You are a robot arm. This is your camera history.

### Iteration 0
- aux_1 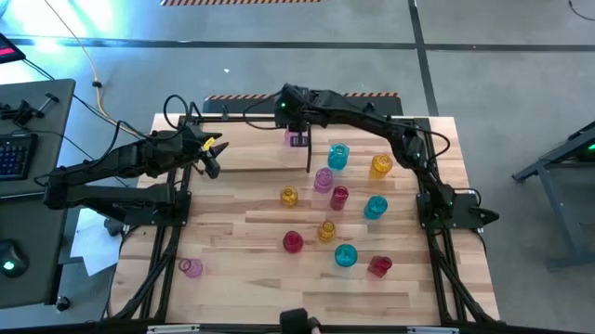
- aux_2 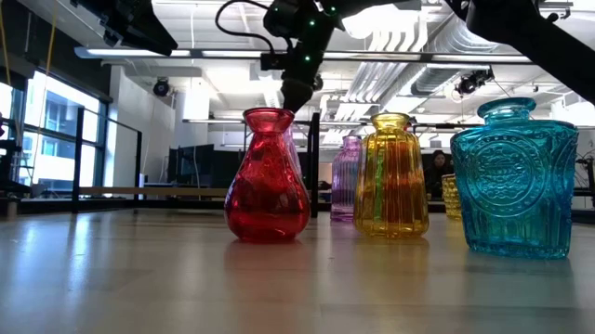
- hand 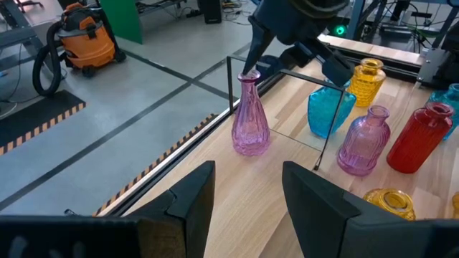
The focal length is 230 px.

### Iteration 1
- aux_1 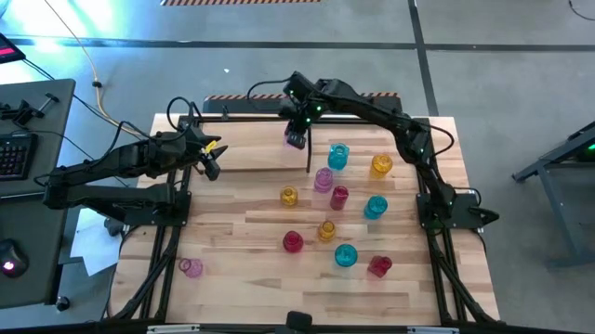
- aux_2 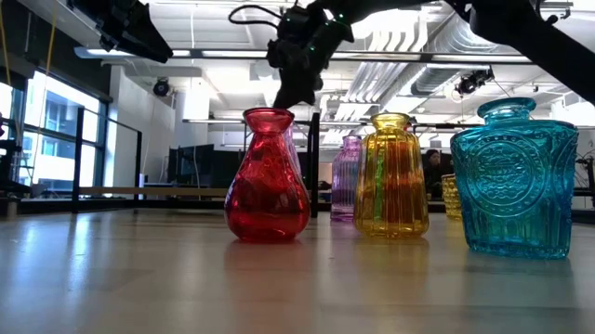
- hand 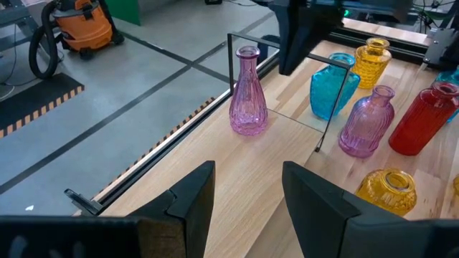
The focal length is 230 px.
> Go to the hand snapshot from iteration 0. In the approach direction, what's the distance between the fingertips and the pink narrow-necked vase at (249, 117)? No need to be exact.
About 27 cm
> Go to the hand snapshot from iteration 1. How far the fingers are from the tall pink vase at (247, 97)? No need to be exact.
About 30 cm
